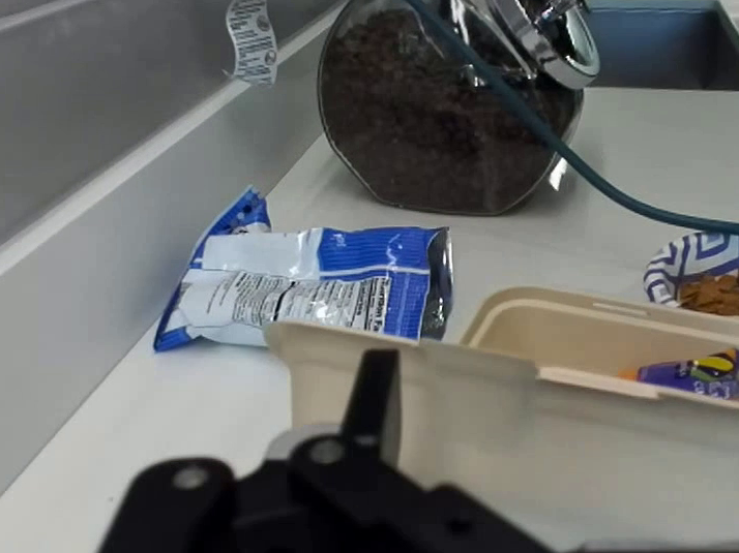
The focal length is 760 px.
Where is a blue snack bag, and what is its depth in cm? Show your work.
Position in the image: (344, 278)
Edges: (186, 270), (450, 259)
Apparent size = √((450 - 186)² + (270 - 259)²) = 264 px
Physical size ≈ 17.1 cm
Distance = focal length · physical size / apparent size = 760 · 17.1 / 264 = 49.2 cm
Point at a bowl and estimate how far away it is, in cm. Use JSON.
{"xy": [703, 255], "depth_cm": 53.4}
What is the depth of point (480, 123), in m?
0.587
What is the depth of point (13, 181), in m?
0.394
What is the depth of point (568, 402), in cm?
17.9
